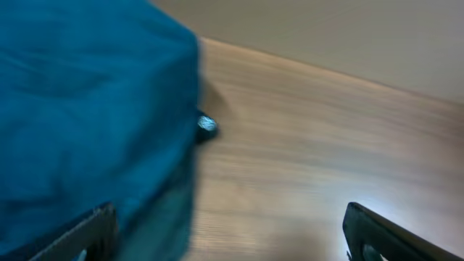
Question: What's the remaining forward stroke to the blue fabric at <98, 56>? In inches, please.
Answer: 6.9 in

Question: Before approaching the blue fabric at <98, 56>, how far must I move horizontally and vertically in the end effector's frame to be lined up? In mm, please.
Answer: 136 mm to the left and 35 mm up

